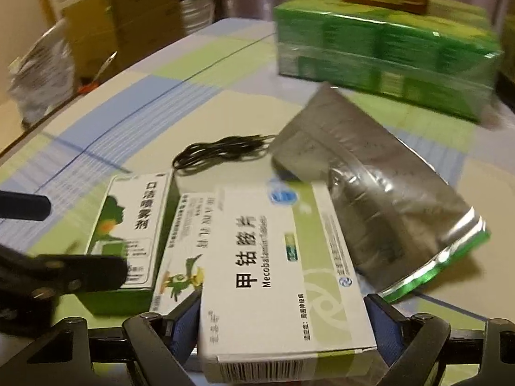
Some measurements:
The vertical direction in the picture that takes the silver foil pouch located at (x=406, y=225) to the cardboard box located at (x=282, y=300) is down.
To reach the silver foil pouch, the cardboard box located at (x=282, y=300) would have to move horizontally in the image, toward the right.
the depth move for the cardboard box located at (x=282, y=300) to reach the silver foil pouch, relative to the camera, is farther
